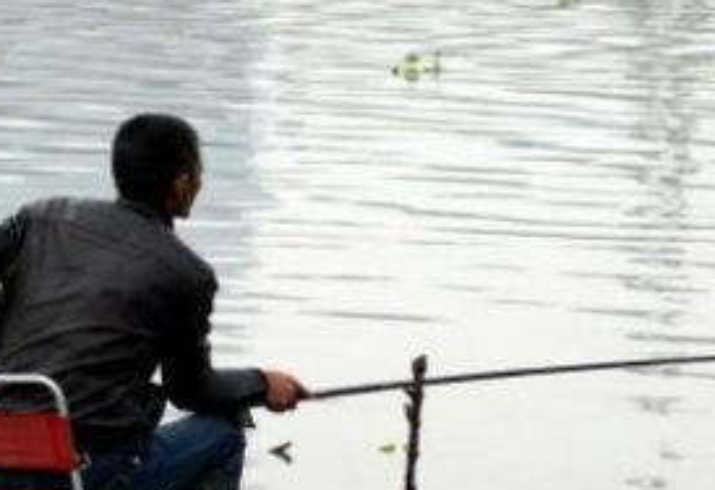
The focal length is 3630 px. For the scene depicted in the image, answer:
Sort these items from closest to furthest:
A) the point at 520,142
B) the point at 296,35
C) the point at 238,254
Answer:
1. the point at 238,254
2. the point at 520,142
3. the point at 296,35

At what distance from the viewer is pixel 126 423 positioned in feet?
34.9

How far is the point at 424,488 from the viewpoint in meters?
12.9

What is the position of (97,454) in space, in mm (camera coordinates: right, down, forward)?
(-758, 614, 10627)

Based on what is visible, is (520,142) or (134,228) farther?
(520,142)

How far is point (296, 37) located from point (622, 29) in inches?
120

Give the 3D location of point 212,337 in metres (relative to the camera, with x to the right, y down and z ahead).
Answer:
(-0.64, 0.41, 16.08)

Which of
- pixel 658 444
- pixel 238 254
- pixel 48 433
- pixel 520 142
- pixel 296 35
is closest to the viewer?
pixel 48 433

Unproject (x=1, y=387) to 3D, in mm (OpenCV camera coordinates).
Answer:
(-1036, 414, 10612)

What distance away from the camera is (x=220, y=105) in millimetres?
26449

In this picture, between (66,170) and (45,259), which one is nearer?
(45,259)

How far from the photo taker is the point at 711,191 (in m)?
21.2

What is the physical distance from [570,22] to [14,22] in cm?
512

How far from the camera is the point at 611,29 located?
108ft

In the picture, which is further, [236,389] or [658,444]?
[658,444]

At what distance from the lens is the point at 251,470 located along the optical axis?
13.3 meters

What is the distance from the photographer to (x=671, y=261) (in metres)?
18.5

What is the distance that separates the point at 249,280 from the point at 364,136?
6.52 m

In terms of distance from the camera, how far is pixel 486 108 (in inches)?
1021

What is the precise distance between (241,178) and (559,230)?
3.06 meters

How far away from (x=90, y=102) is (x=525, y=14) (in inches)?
366

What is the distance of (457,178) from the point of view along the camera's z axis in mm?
21993

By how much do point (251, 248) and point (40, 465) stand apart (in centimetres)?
887
